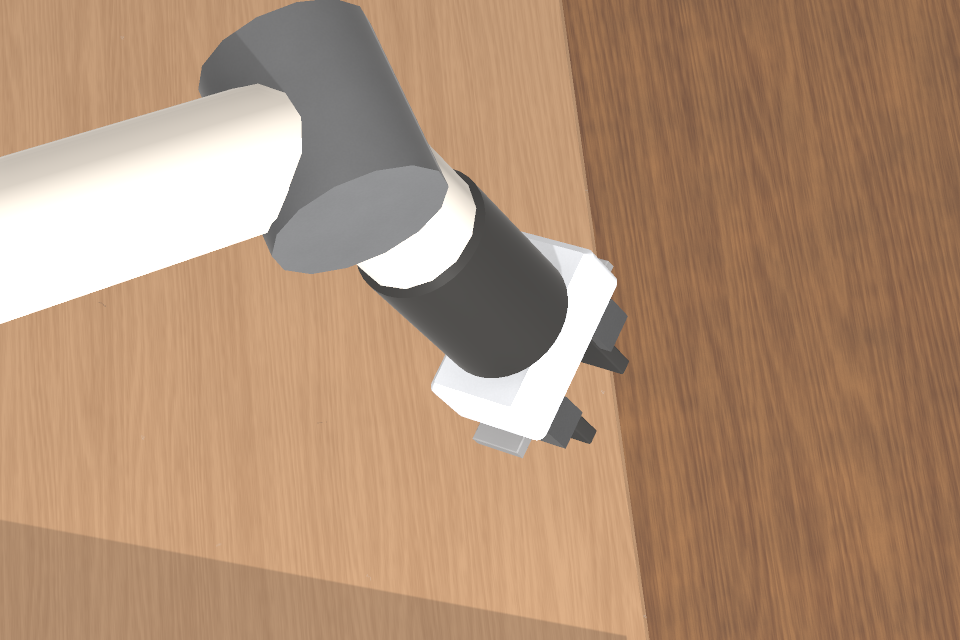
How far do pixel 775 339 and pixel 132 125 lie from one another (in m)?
1.30

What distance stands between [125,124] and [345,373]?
563mm

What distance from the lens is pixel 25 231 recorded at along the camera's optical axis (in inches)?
29.15

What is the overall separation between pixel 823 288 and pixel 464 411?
43.96 inches

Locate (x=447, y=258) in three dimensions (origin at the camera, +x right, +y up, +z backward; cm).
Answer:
(-1.2, 2.2, -87.6)

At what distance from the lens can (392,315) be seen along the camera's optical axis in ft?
4.43

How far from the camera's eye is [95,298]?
135.6 centimetres

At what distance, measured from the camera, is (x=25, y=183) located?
2.452 ft

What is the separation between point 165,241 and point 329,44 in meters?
0.10

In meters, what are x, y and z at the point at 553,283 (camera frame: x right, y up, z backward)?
(0.029, 0.014, -0.934)

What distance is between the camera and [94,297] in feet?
4.45

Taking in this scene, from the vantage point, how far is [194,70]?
4.643ft

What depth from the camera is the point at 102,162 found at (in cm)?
76.4

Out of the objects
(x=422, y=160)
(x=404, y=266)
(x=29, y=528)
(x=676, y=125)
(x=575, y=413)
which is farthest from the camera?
(x=676, y=125)

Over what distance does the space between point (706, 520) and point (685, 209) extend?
28.4cm

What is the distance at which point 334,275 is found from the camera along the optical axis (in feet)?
4.46

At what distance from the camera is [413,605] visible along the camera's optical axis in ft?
4.21

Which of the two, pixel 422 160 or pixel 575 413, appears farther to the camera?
pixel 575 413

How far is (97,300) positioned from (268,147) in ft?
1.90

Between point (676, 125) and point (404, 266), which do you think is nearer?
point (404, 266)

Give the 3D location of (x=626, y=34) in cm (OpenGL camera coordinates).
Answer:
(13.1, 25.6, -214.4)

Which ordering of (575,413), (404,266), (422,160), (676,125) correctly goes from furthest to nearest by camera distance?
(676,125), (575,413), (404,266), (422,160)

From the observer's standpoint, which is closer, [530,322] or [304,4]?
[304,4]
